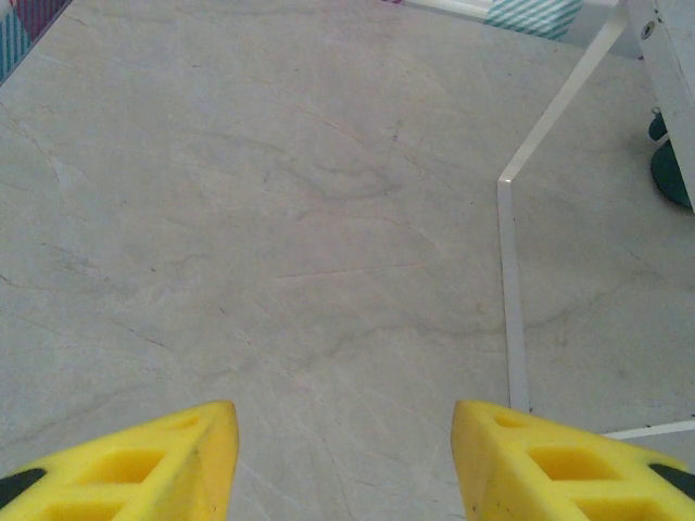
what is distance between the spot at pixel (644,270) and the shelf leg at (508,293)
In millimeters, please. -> 118 millimeters
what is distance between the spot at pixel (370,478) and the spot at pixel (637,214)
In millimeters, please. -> 302 millimeters
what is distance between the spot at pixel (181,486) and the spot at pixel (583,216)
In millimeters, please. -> 362 millimeters
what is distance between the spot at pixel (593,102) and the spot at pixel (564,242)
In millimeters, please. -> 177 millimeters
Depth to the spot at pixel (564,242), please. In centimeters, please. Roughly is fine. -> 33 centimeters
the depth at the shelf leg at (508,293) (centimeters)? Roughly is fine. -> 30 centimeters
